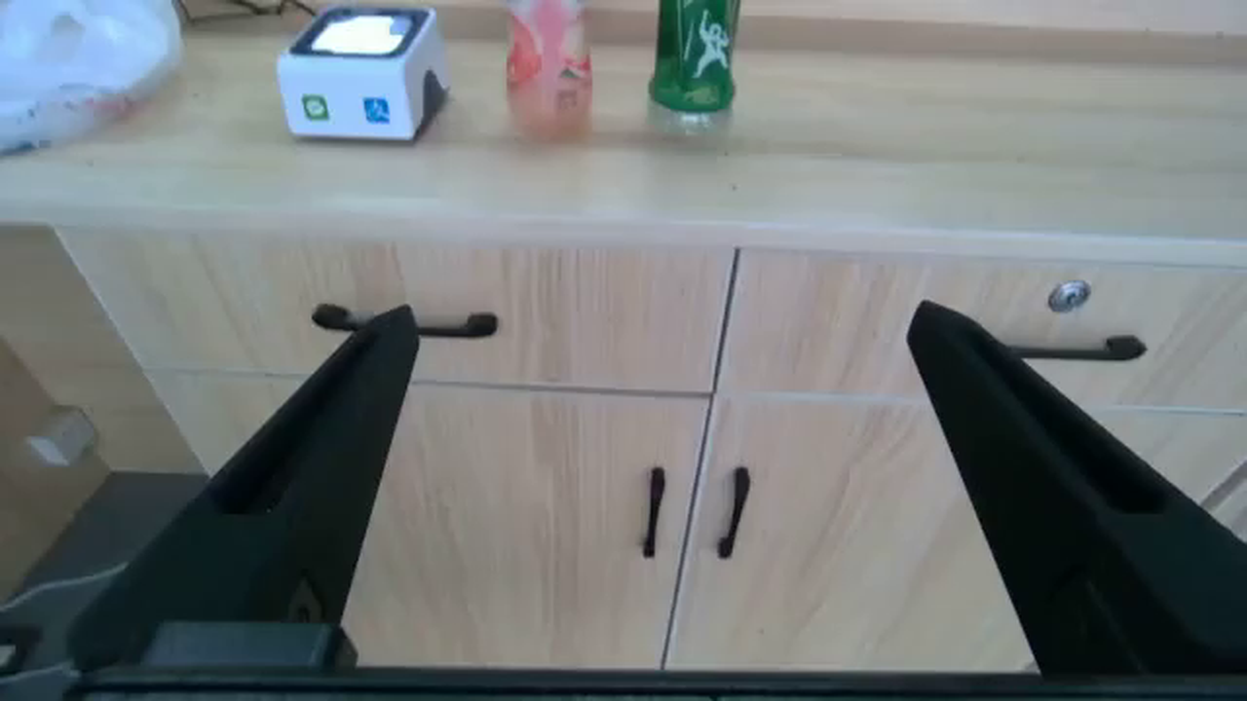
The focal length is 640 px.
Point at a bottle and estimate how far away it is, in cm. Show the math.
Position in the image: (690, 86)
Endpoints: (655, 62), (729, 67)
Size in pixels = √((729 - 655)² + (67 - 62)²) = 74 px
Actual size ≈ 5.7 cm
Distance = focal length × actual size / size in pixels = 640 × 5.7 / 74 = 49.3 cm
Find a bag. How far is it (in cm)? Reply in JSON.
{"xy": [88, 49], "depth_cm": 47.6}
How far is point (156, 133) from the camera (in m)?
0.46
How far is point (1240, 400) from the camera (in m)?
0.57
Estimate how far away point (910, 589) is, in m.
0.81
